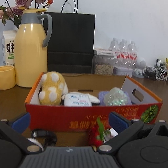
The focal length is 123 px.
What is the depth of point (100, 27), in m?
0.66
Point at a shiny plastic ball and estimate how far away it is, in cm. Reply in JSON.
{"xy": [116, 97], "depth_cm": 27.1}
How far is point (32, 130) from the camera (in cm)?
22.4
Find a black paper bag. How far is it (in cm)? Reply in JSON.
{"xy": [70, 41], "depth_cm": 57.6}
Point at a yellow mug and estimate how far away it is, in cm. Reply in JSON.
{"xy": [4, 79], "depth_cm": 42.5}
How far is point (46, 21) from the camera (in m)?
0.54
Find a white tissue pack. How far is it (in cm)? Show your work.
Pixel: (77, 101)
Endpoints: (64, 99), (89, 99)
Apparent span = 89 - 64 = 25 px
Physical span ≈ 5.9 cm
Depth = focal length · physical span / apparent span = 123 · 5.9 / 25 = 29.0 cm
